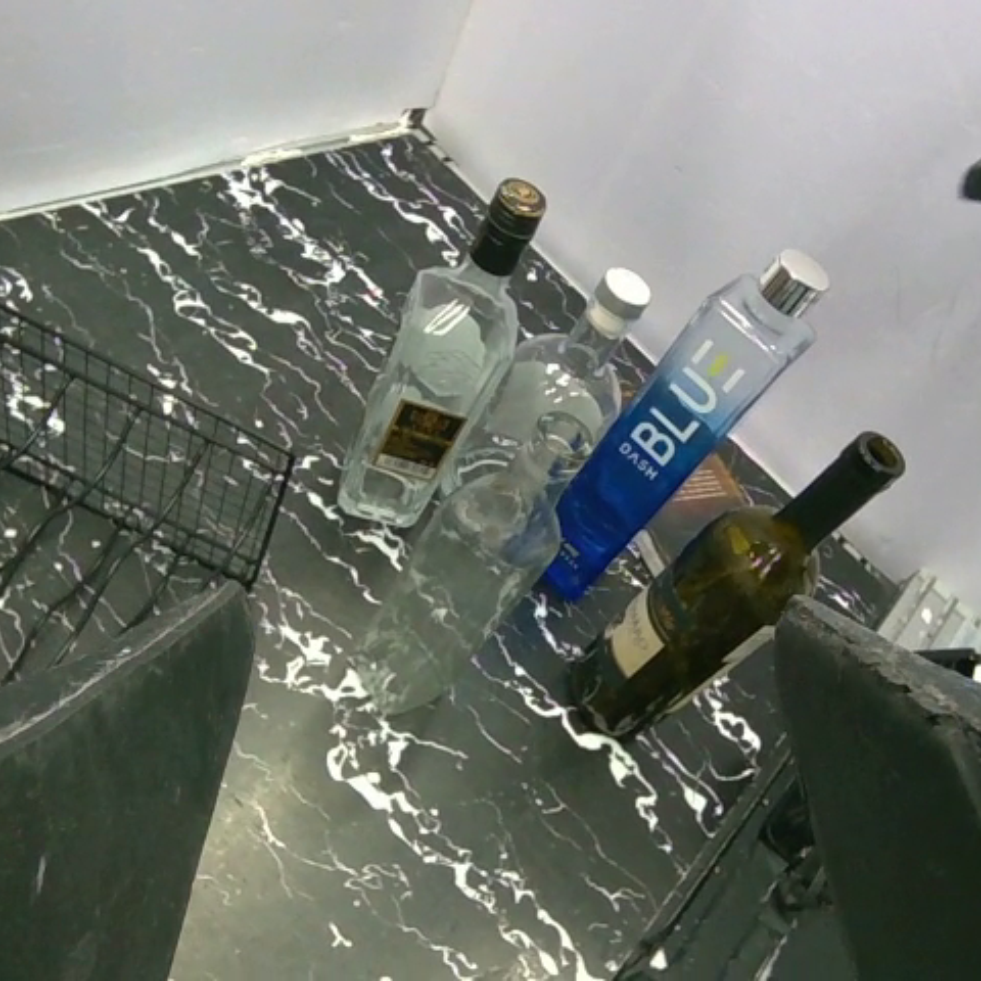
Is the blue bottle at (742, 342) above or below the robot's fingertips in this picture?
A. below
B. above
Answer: B. above
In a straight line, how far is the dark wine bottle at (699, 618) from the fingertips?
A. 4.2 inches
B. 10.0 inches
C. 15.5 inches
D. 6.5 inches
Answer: C. 15.5 inches
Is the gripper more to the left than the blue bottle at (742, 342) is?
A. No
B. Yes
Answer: B. Yes
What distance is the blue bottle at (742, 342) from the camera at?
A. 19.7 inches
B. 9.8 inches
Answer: A. 19.7 inches
